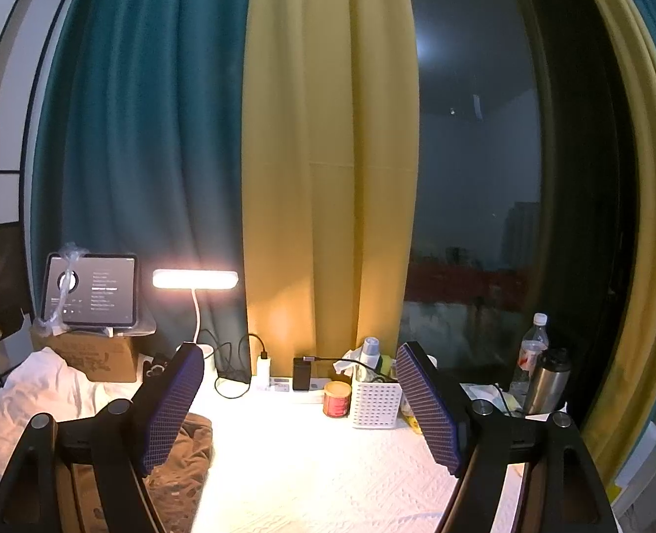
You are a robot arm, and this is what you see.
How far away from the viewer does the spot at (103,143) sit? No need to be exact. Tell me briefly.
From the viewpoint of this photo, the spot at (103,143) is 54 cm away.
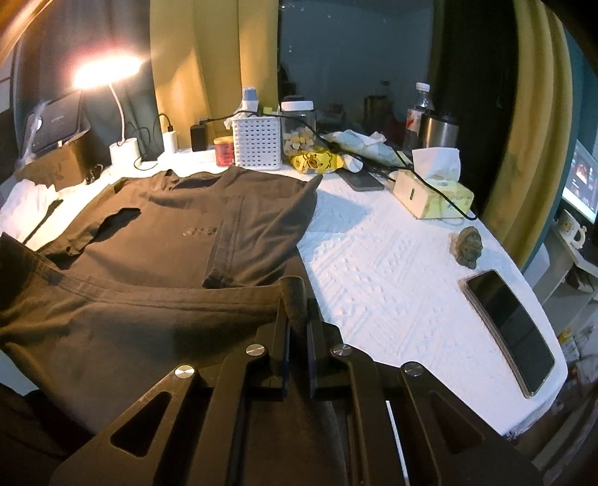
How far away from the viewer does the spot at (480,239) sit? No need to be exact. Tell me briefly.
From the viewpoint of this photo, the spot at (480,239) is 23 cm away.
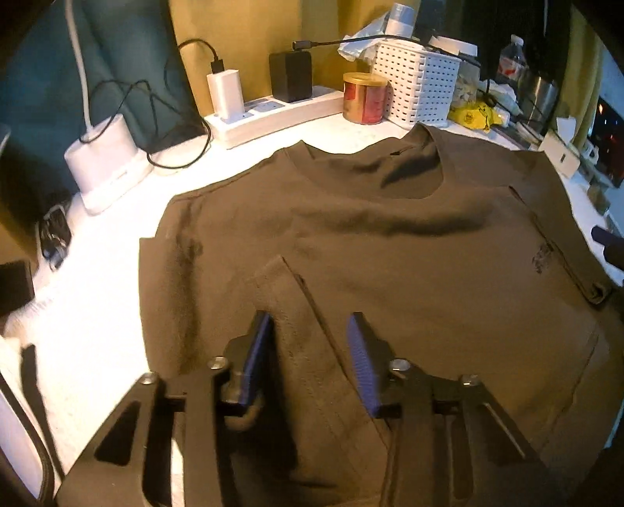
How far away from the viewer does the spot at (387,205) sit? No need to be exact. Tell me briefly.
From the viewpoint of this photo, the spot at (387,205) is 17 cm away.
